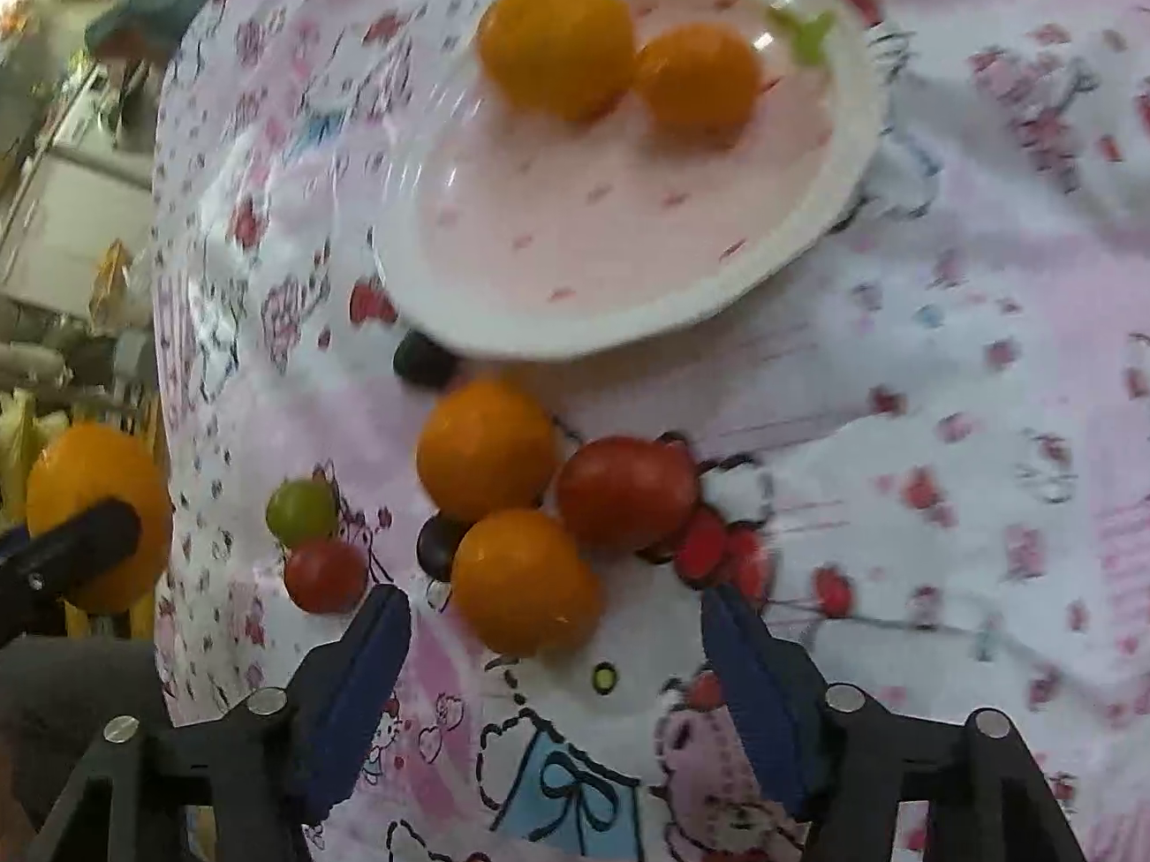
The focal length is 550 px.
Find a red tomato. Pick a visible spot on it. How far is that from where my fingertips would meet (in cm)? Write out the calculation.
Where the fingertips would meet: pixel (560, 605), depth ≈ 12.9 cm
Red tomato: pixel (627, 492), depth ≈ 13.7 cm
Forward = object depth - fingertip depth = 13.7 - 12.9 = 0.8 cm
Right of the fingertips ≈ 1.7 cm
Down from the fingertips ≈ -2.7 cm
Distance = √(forward² + right² + down²) = √(0.8² + 1.7² + (-2.7)²) = 3.3 cm
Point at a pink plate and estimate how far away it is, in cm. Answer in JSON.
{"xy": [578, 238], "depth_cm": 18.3}
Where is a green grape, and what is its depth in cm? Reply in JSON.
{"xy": [302, 509], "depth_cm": 20.2}
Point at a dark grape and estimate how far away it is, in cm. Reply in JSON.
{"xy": [436, 544], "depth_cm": 17.2}
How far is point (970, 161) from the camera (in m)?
0.11
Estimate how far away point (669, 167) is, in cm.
16.9
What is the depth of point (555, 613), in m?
0.14
